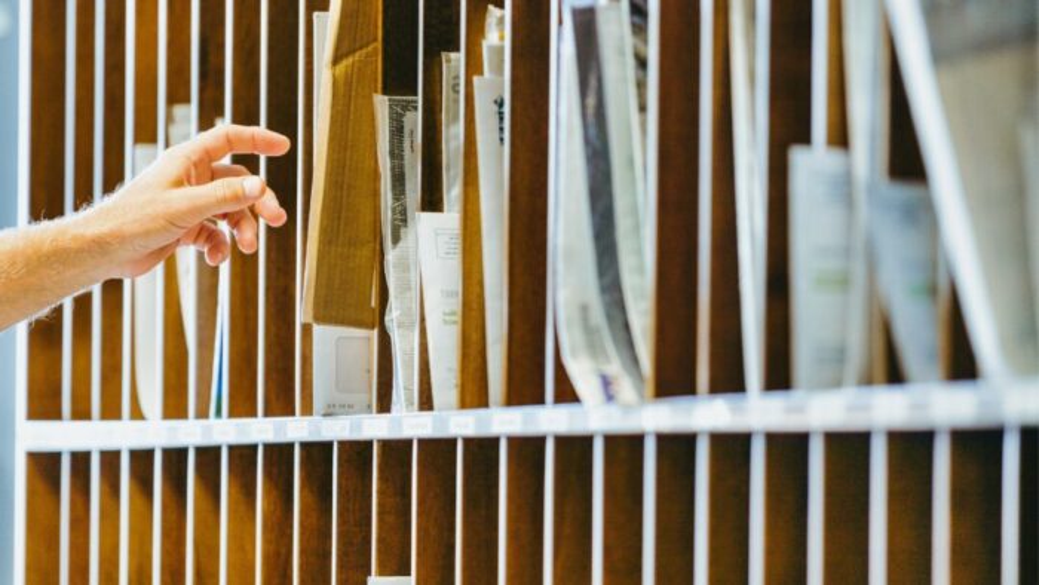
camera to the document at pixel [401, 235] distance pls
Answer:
202.4 cm
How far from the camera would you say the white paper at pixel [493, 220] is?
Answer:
185.2 cm
